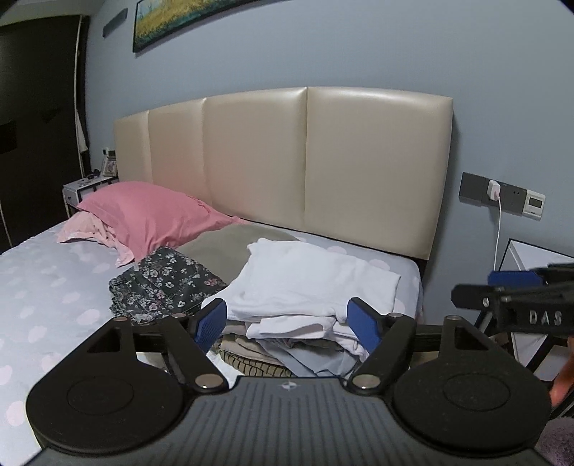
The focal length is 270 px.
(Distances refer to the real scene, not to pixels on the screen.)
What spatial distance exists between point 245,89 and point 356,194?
65.6 centimetres

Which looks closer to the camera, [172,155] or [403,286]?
[403,286]

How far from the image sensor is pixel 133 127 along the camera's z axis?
1.357 metres

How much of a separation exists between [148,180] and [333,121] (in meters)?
1.196

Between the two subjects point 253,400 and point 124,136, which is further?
point 124,136

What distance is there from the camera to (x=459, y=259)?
84.6 cm

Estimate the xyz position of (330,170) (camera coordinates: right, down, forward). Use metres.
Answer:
(0.139, -0.234, 0.880)

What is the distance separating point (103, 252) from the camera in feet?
2.849

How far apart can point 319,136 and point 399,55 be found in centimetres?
41.6

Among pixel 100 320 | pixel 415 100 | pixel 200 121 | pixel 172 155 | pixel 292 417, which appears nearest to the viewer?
pixel 292 417

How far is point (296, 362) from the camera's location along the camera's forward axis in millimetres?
348

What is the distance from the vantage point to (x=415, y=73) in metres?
0.692

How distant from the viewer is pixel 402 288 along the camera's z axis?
0.674 meters

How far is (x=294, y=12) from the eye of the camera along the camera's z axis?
0.774 m

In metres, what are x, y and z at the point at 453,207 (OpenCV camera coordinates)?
(0.564, -0.110, 0.798)

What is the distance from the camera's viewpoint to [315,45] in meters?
0.806

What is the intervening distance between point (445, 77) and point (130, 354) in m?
0.979

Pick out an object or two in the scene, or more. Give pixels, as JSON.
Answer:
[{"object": "bed", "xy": [54, 287]}]
